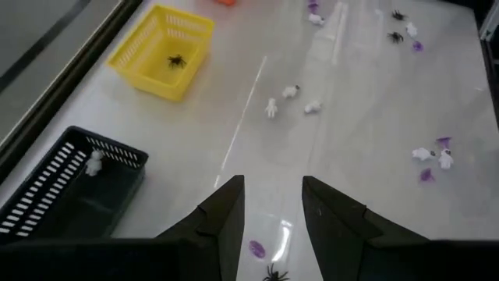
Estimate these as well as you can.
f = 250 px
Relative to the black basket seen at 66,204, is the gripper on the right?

yep

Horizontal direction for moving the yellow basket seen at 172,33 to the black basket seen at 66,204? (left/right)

left

